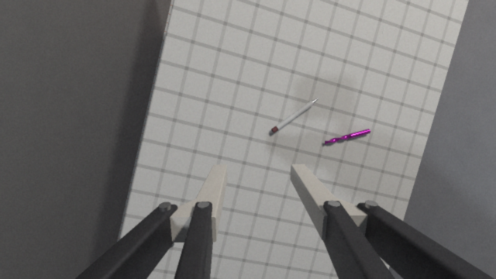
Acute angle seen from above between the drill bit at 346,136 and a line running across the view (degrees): 14 deg
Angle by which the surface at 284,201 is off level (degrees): 0 deg
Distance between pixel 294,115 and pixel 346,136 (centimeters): 10.5 cm
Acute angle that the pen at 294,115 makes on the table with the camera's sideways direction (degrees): 35 deg
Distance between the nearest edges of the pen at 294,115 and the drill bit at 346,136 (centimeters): 6.4 cm
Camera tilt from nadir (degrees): 8 deg
